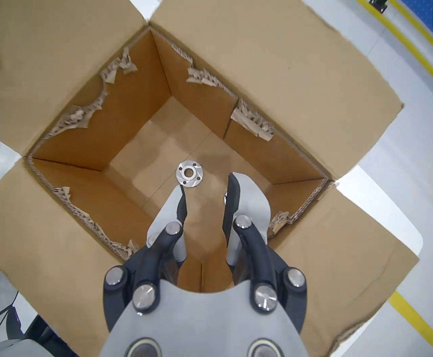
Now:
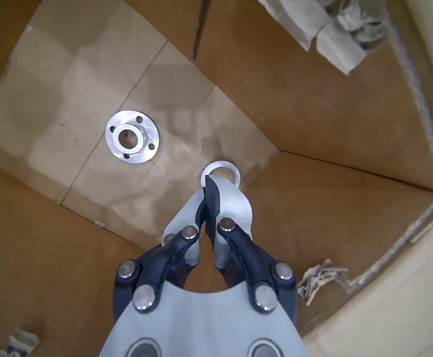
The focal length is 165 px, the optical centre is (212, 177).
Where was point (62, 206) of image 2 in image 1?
[141, 209]
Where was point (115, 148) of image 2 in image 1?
[180, 178]
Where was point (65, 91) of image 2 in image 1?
[161, 150]
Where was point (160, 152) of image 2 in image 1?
[202, 181]
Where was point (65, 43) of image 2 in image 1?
[166, 130]
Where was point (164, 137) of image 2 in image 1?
[205, 174]
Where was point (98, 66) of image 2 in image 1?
[178, 140]
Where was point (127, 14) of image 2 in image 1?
[194, 120]
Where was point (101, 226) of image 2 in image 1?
hidden
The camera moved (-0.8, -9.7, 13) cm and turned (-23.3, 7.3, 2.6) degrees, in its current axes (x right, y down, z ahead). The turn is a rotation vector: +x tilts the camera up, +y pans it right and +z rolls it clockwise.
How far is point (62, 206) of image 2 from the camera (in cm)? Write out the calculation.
Same point in image 1: (141, 209)
Lens distortion: too large to triangulate
Estimated depth: about 19.7 cm
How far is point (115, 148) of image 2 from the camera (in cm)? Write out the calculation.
Same point in image 1: (180, 178)
Lens distortion: small
With the camera's turn undone = (180, 178) rotated by (23.3, -7.3, -2.6) degrees = (152, 108)
Parallax in y = 108 - 148 = -40 px
Pixels from centre = 108 - 177 = -69 px
Depth = (focal length * move down - pixels from centre * move ahead) / parallax = (165 * (-9.7) - (-69) * 13) / (-40) = (-1600.5 - (-897)) / (-40) = -703.5 / (-40) = 17.6 cm
